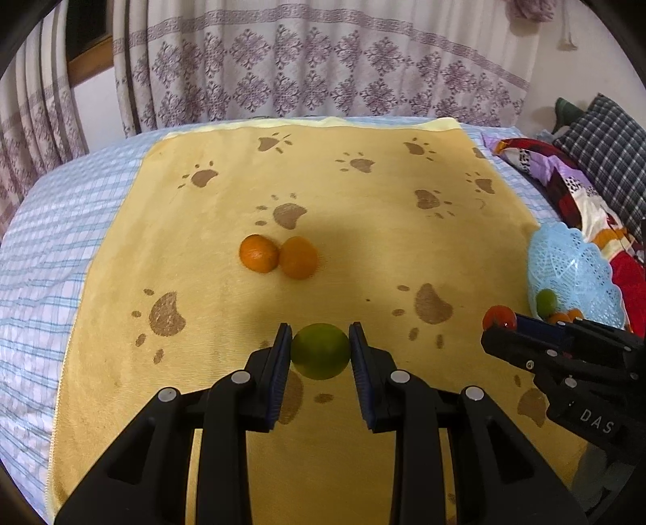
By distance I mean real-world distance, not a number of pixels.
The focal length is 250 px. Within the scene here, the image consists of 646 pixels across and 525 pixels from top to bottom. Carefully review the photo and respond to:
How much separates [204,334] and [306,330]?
11.8cm

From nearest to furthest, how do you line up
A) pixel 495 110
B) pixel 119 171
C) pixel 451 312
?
pixel 451 312 → pixel 119 171 → pixel 495 110

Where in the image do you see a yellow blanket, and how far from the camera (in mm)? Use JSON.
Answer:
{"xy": [363, 226], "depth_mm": 277}

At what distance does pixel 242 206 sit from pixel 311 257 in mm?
123

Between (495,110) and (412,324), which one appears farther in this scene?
(495,110)

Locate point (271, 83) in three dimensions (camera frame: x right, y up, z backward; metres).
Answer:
(-0.152, 0.572, -0.612)

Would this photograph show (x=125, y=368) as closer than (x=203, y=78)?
Yes

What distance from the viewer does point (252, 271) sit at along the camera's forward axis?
228mm

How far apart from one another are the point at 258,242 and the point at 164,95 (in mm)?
641

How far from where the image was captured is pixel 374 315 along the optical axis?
214 mm

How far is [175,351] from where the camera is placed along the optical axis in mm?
172

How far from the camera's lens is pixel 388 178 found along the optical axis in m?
0.34

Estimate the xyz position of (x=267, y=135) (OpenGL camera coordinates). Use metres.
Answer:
(-0.093, 0.230, -0.383)

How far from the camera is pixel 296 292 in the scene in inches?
8.69

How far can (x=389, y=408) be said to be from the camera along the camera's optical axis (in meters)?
0.07

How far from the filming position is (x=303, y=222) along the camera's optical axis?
10.80 inches

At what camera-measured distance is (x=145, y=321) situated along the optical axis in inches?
7.09

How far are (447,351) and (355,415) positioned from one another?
0.325 ft
